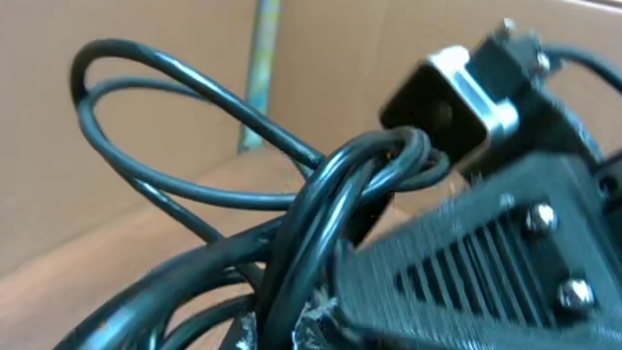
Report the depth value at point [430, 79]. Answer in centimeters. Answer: 17.8 cm
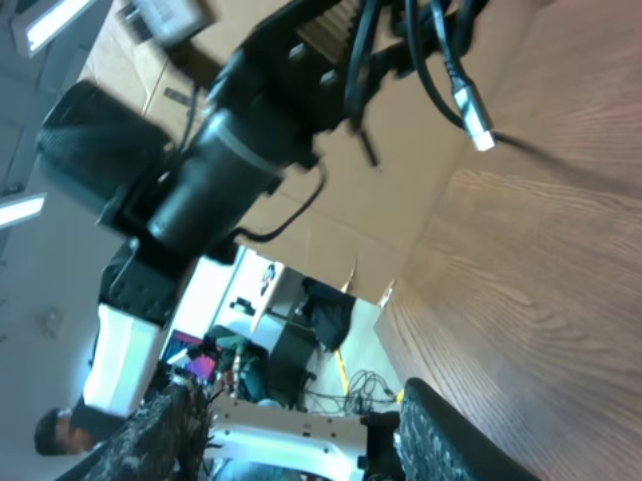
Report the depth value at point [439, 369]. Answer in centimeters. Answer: 71.6 cm
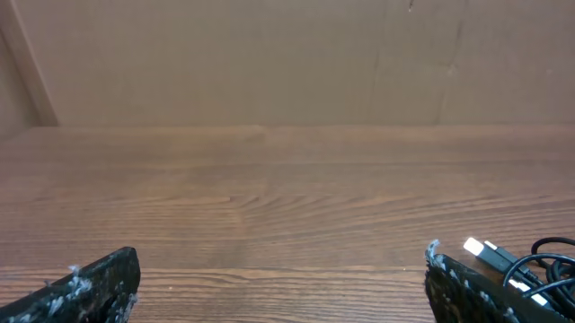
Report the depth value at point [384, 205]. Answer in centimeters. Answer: 37.5 cm
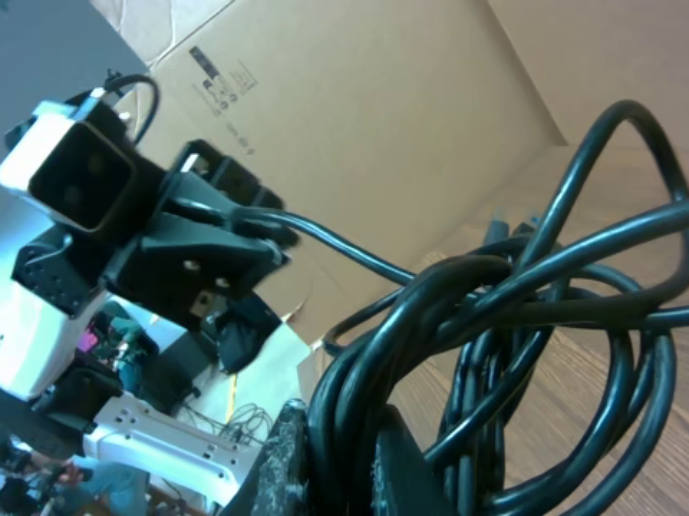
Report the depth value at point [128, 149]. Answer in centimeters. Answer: 23.7 cm
